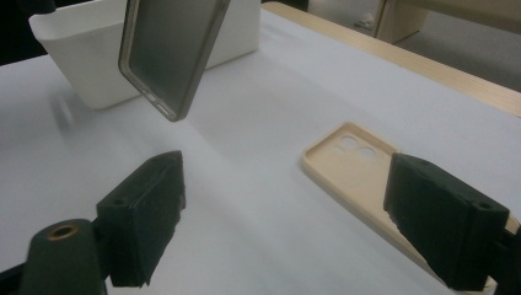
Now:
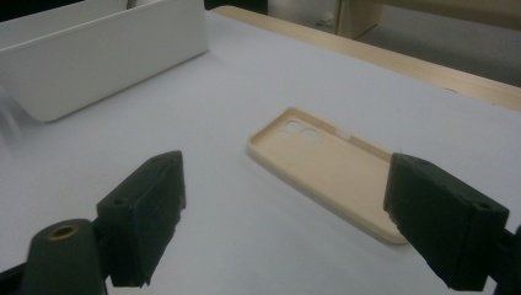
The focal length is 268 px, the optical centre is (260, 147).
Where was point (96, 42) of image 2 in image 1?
hidden
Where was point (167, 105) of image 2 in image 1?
[216, 104]
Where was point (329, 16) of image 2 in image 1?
[369, 18]
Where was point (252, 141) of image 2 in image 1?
[307, 155]
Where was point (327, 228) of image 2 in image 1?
[388, 263]
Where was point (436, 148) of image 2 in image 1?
[512, 186]
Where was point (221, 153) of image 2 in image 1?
[273, 163]
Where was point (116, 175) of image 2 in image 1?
hidden
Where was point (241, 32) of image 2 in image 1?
[291, 33]
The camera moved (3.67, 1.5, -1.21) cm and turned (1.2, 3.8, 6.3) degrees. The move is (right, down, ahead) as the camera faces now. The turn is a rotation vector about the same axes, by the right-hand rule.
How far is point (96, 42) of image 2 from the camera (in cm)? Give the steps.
In image 1: hidden, so can't triangulate
Depth ≈ 31.3 cm
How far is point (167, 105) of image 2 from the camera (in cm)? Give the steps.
In image 1: (216, 104)
Lens distortion: small
With the camera's turn undone = (216, 104) rotated by (-1.2, -3.8, -6.3) degrees = (193, 115)
Shift in x = 193 - 167 = 26 px
Pixels from centre = 193 - 260 = -67 px
Depth = (focal length · move right - pixels from centre · move ahead) / shift = (268 · 3.67 - (-67) · (-1.21)) / 26 = (983.56 - 81.07) / 26 = 902.49 / 26 = 34.7 cm
